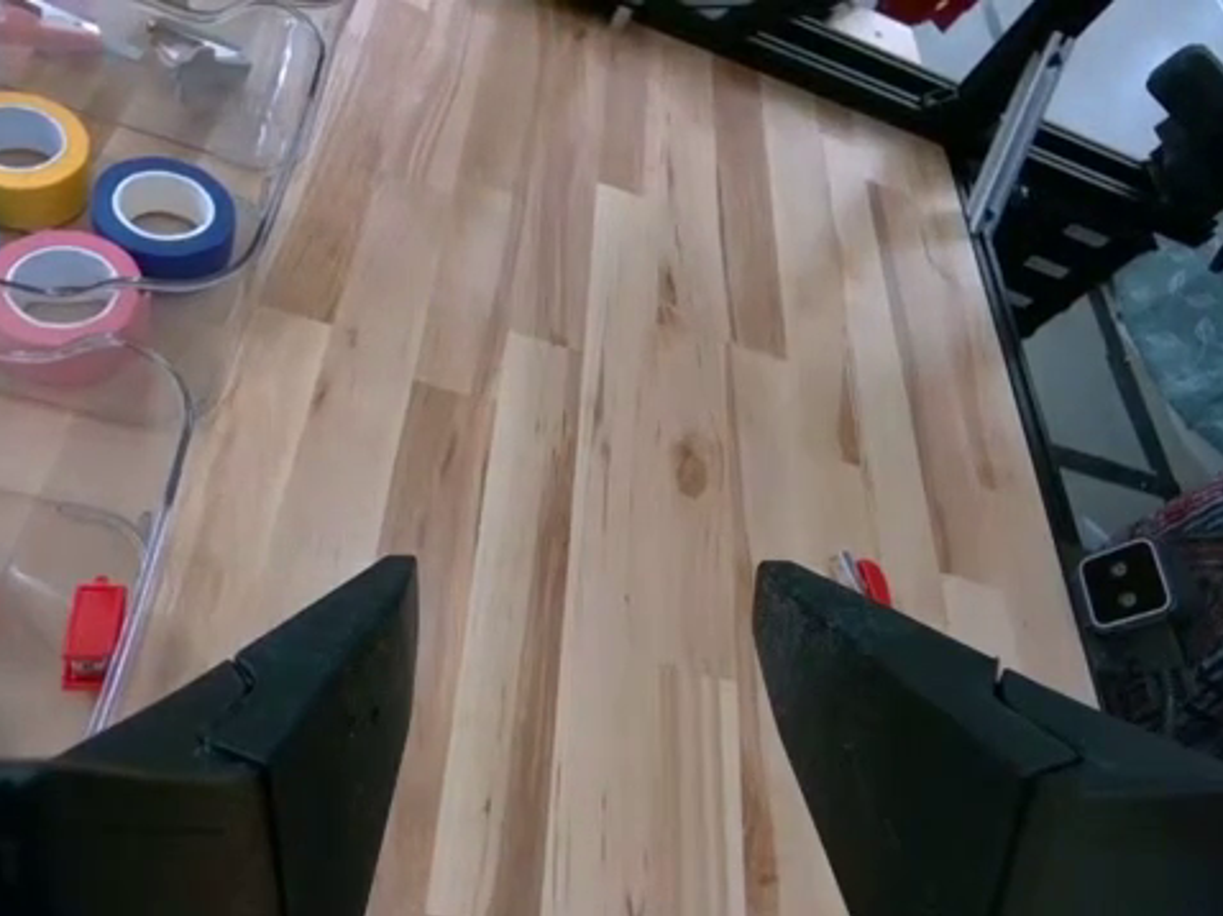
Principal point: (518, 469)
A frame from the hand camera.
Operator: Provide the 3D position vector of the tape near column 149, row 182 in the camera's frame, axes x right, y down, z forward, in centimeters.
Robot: (-17.2, -13.3, 38.6)
